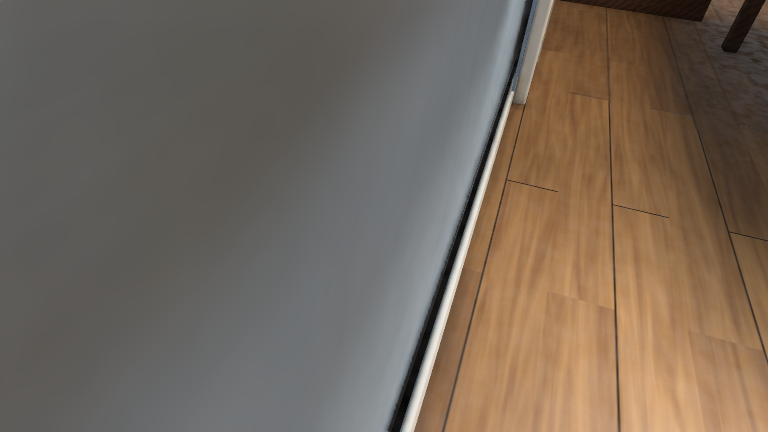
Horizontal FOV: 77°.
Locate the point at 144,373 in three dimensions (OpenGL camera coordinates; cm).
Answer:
(-5.6, -3.7, -11.3)

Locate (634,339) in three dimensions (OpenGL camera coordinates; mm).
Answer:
(494, -244, -955)

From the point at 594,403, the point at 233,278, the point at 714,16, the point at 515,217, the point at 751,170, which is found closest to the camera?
the point at 233,278

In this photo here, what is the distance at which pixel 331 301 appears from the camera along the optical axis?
9.86 inches

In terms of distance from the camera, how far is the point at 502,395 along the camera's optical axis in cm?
85.1

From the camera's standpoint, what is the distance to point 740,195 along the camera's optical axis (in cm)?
133.7

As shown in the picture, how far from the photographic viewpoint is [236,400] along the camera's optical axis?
0.548 feet

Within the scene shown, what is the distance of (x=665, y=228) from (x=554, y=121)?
20.93 inches

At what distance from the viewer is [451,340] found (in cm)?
93.1

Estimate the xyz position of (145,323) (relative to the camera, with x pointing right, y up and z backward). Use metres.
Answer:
(-0.053, -0.024, -0.108)

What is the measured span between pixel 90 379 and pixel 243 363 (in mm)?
71

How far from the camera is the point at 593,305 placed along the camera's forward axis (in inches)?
39.96

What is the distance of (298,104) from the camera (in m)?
0.155

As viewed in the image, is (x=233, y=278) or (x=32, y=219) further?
(x=233, y=278)

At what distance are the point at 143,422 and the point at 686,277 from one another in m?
1.225

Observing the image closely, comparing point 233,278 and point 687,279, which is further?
point 687,279

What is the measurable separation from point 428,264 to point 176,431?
0.563 m

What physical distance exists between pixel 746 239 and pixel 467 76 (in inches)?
41.15

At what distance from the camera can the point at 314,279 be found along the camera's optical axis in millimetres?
215

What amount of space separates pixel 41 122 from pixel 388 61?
0.610 ft

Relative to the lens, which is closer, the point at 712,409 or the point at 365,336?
the point at 365,336

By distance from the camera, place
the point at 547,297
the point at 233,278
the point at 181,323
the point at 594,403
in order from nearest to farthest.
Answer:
1. the point at 181,323
2. the point at 233,278
3. the point at 594,403
4. the point at 547,297

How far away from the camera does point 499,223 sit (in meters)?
1.196
